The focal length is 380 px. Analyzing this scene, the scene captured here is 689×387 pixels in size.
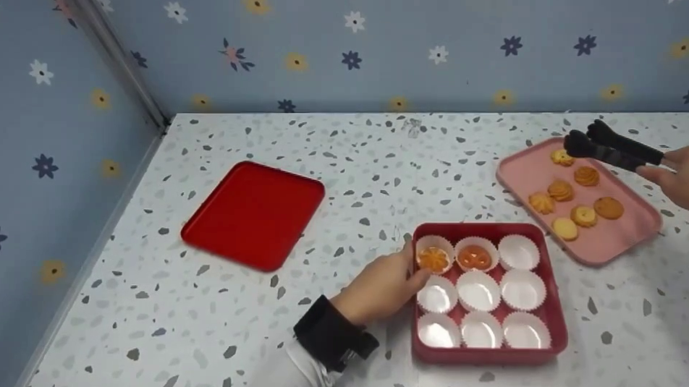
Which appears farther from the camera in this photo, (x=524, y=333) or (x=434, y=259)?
(x=434, y=259)

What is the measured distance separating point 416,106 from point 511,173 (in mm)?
253

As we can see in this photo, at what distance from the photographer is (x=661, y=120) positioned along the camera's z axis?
69.5cm

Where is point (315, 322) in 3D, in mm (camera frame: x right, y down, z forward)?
(-31, 140, 410)

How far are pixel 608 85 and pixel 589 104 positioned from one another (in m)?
0.045

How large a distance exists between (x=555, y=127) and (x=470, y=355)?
495mm

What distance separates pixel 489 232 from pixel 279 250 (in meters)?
0.325

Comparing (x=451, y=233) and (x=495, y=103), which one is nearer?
(x=451, y=233)

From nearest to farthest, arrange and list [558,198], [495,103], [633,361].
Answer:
1. [633,361]
2. [558,198]
3. [495,103]

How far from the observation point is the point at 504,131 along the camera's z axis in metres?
0.721

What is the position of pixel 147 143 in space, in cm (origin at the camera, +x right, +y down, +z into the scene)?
(-41.5, -10.4, 87.7)

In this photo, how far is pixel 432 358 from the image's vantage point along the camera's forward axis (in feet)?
1.533

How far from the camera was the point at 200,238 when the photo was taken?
25.40 inches

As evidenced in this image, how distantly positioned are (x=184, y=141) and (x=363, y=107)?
0.363m

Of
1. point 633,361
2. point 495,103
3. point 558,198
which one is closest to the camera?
point 633,361

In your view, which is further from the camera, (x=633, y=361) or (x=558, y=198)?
(x=558, y=198)

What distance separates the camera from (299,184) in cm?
69.7

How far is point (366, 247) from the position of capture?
59.6 centimetres

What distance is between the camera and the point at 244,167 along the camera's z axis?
732 millimetres

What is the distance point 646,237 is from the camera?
53.2cm

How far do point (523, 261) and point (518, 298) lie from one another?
78mm

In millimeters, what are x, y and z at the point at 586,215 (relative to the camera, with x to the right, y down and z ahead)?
(386, 34, 569)

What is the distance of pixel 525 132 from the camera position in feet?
2.349
